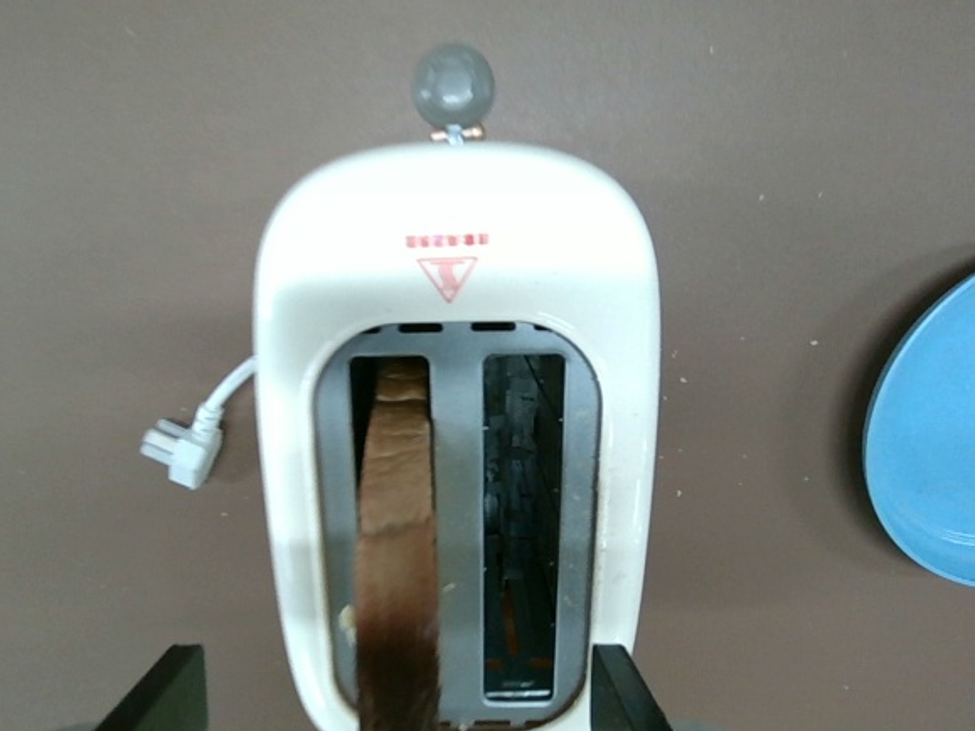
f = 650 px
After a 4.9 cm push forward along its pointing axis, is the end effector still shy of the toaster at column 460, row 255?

no

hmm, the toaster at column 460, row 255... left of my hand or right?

right

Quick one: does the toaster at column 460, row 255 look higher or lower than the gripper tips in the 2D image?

higher

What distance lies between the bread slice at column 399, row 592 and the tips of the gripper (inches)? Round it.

1

